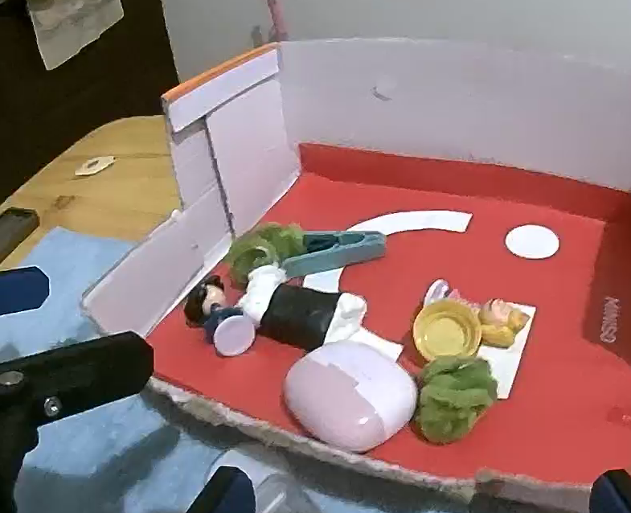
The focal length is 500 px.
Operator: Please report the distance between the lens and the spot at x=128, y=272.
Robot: 10 inches
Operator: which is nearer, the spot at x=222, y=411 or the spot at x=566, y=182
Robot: The spot at x=222, y=411
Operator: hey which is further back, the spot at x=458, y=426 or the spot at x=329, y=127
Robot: The spot at x=329, y=127
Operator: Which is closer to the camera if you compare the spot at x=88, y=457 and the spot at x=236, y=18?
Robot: The spot at x=88, y=457
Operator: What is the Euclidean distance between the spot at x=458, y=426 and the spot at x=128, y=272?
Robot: 7 inches
